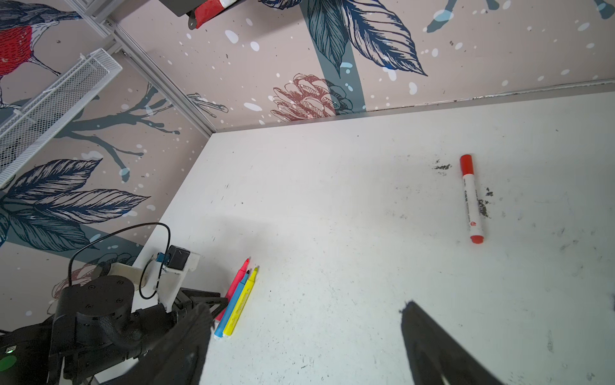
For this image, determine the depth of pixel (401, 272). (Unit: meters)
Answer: 0.338 m
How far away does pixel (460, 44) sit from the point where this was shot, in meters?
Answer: 0.399 m
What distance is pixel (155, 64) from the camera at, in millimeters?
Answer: 693 mm
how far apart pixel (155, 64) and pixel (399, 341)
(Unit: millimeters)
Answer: 927 mm
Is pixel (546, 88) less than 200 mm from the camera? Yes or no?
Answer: no
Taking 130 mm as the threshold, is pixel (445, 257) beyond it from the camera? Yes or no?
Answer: yes
